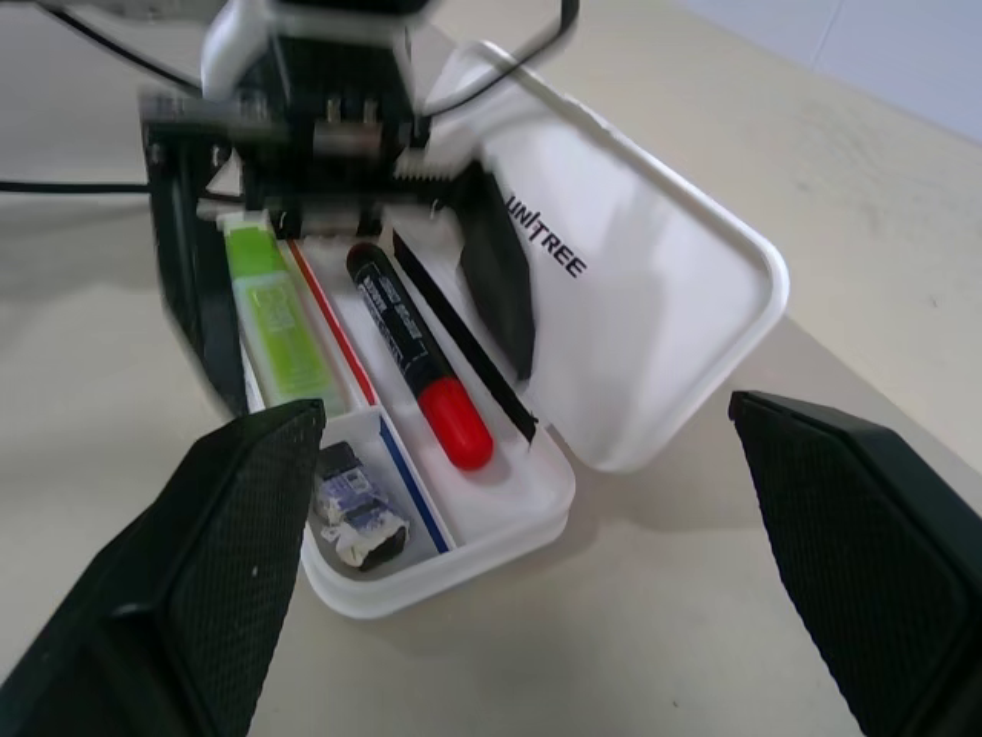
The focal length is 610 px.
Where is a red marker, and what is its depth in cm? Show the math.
Pixel: (451, 415)
Opposite edges: (399, 367), (438, 345)
Size in the image = sqrt((438 - 399)^2 + (367 - 345)^2) = 45 px
Real size: about 1.6 cm
Distance = focal length * real size / size in the image = 610 * 1.6 / 45 = 21.7 cm
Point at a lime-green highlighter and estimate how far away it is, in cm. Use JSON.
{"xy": [292, 367], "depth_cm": 20.8}
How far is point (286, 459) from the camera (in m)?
0.09
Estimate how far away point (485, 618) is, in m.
0.18
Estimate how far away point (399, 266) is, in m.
0.27
